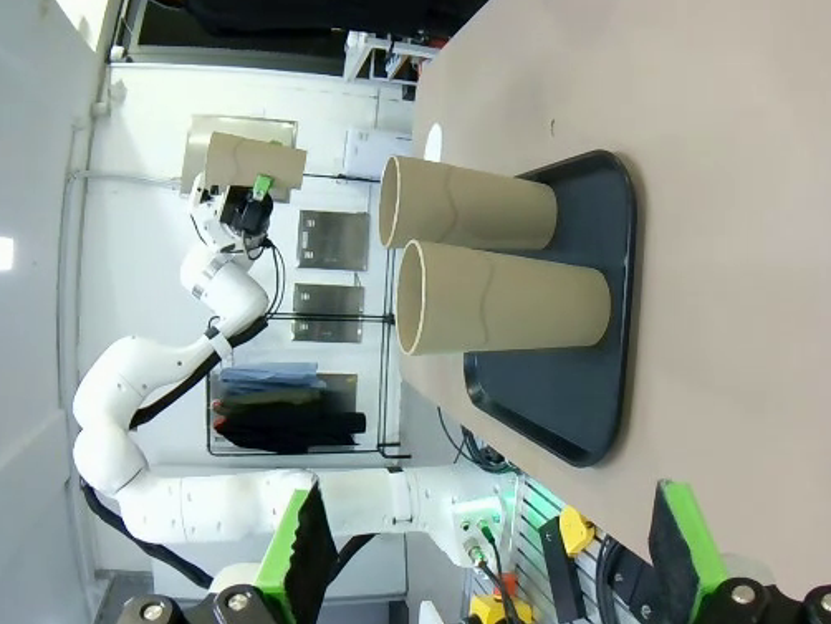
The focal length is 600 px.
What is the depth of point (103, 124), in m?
3.628
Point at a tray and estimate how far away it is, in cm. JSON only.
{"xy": [562, 398], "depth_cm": 54.4}
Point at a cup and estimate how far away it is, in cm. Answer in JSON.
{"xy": [432, 201], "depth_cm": 50.3}
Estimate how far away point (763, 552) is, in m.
0.310
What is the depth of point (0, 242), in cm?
244.9
